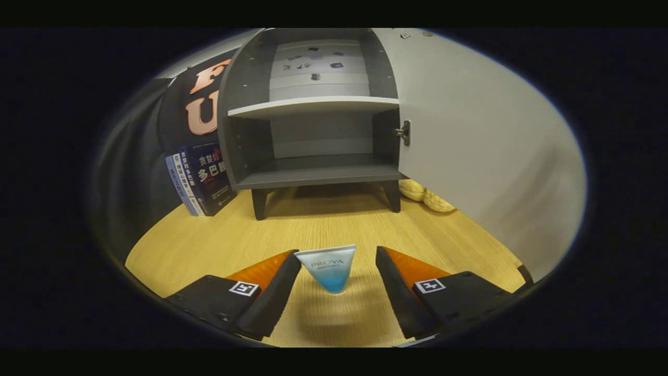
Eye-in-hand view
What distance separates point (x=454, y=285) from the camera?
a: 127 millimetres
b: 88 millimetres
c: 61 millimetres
c: 61 millimetres

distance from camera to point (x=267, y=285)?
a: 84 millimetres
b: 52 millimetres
a: 84 millimetres

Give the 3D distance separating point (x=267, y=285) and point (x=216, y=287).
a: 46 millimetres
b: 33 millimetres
b: 33 millimetres

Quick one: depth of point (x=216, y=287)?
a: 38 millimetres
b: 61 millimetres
b: 61 millimetres

